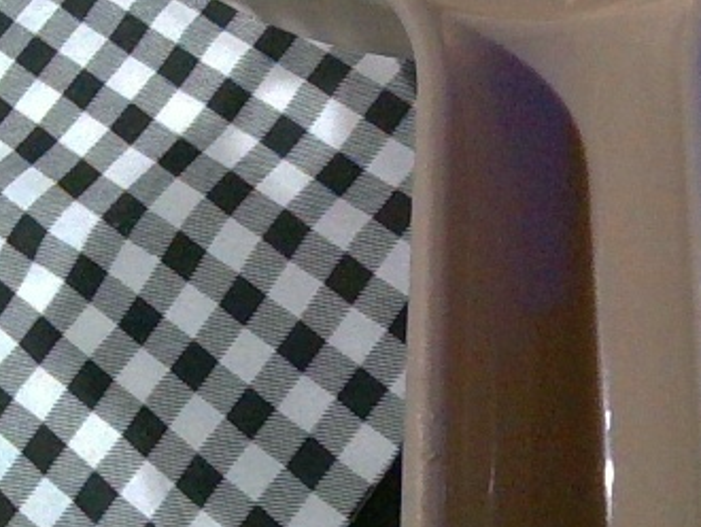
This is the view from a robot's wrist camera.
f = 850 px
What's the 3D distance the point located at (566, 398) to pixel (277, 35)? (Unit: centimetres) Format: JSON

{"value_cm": 17.3}

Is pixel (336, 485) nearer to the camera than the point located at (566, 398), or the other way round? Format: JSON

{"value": "point located at (566, 398)"}

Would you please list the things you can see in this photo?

A black and white checkered cloth and a smooth beige object with a dark brown area inside it.

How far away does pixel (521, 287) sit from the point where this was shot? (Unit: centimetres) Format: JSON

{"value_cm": 8.9}

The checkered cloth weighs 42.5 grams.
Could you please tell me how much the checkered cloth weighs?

42.5 grams

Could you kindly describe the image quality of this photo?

The photo is somewhat grainy and soft, with limited fine detail.

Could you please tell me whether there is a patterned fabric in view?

Yes, there is.

